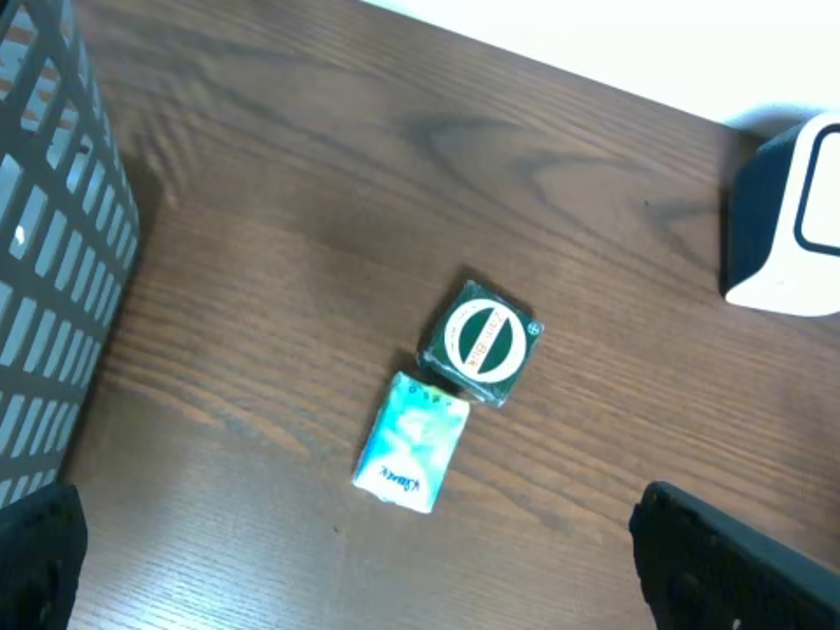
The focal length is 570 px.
**Question:** If this photo were flipped vertically, top to bottom, would the white barcode scanner be on the right or left side of the teal pack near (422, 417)?
**Answer:** right

**Question:** Someone directly in front of the camera, looking back at it, wants to face the white barcode scanner. Should they turn right or left?
**Answer:** left

**Question:** Judged from the camera's view, is the sentence 'the teal pack is not on the gripper's left' true or false?
**Answer:** true

